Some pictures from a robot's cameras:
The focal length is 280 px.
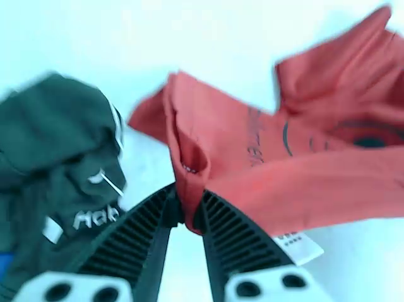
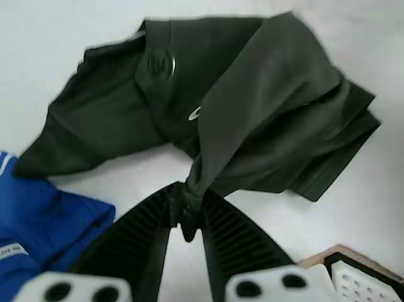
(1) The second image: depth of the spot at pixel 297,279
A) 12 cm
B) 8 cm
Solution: B
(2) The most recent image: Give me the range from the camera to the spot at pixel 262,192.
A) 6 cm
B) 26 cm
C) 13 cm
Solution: B
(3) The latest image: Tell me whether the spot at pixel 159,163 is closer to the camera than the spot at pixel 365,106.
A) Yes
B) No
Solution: B
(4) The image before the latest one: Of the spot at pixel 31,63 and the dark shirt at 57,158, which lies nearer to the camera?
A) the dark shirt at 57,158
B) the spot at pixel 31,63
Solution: A
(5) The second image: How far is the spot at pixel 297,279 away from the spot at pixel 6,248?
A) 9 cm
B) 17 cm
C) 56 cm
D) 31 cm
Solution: D
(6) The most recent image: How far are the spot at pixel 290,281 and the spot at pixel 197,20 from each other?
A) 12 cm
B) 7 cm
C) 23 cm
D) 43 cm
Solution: C
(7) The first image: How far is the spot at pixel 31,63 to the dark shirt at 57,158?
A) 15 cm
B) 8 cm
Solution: A
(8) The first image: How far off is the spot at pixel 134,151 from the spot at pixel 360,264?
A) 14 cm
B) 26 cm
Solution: B
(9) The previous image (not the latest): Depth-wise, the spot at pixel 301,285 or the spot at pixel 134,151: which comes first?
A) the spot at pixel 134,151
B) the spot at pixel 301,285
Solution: B
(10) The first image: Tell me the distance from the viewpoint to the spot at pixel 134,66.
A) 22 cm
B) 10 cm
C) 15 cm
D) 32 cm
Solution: D
